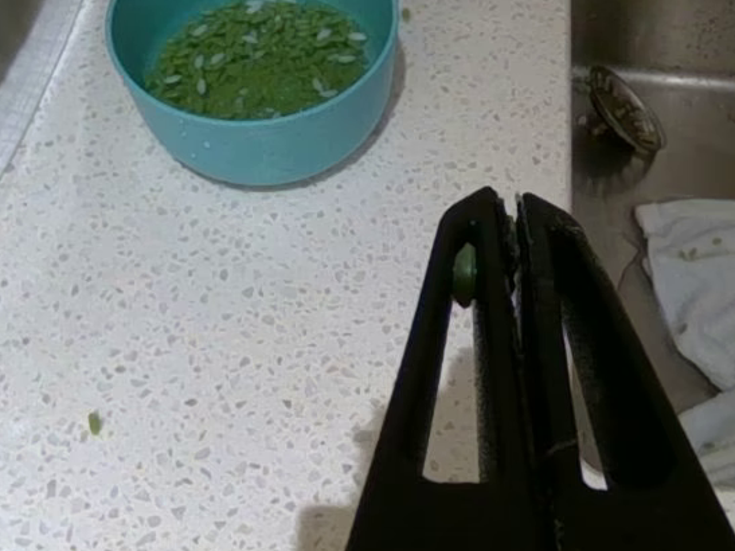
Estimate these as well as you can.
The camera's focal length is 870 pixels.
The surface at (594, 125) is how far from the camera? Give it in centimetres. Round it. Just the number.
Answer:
56
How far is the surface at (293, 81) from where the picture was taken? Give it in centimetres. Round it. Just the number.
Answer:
35
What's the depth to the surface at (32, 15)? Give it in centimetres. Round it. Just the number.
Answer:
37
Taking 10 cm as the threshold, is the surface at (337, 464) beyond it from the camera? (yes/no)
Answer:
yes
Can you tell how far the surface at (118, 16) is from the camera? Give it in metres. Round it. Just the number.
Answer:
0.32
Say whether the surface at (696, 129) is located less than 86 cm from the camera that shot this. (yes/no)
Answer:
yes
